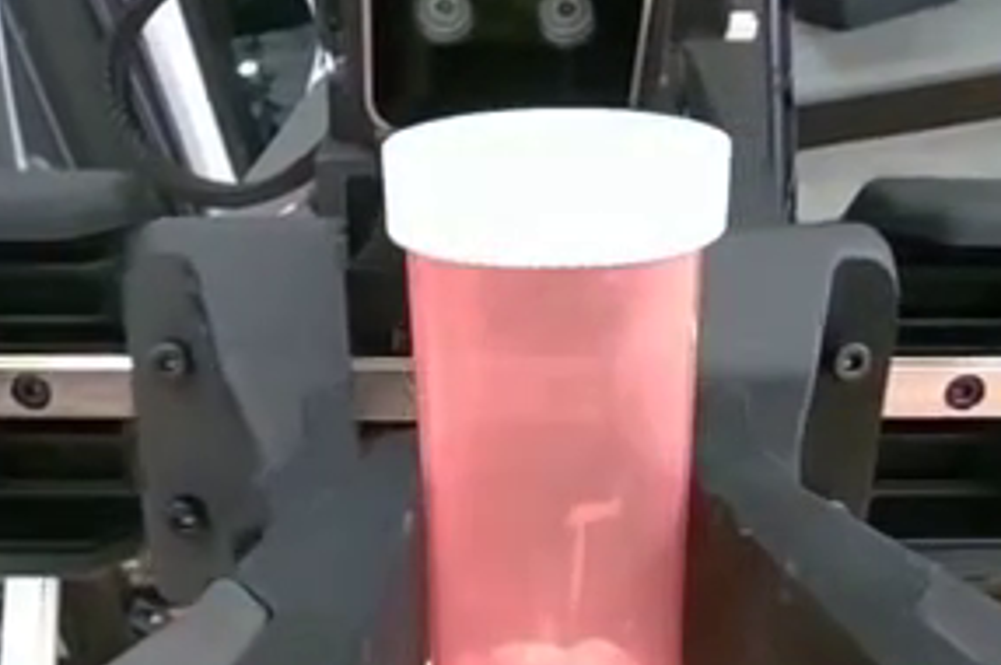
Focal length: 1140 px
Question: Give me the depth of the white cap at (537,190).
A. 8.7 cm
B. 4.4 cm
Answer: A

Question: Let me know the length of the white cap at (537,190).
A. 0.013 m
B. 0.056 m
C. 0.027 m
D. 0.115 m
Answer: C

